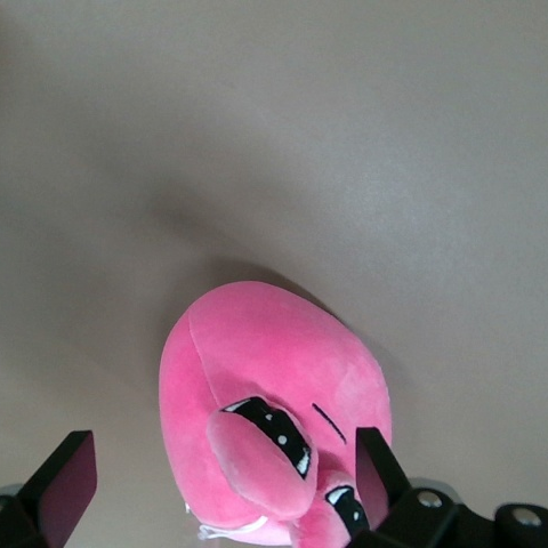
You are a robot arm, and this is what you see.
Give me the fingertip distance to the toy @ [252, 365]. A rough figure will do. -> about 9 cm
